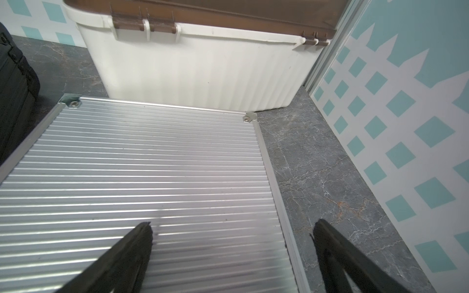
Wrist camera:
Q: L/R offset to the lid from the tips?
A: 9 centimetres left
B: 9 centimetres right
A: B
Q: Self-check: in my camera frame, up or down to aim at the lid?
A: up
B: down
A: A
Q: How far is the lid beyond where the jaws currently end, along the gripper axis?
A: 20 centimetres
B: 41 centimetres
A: A
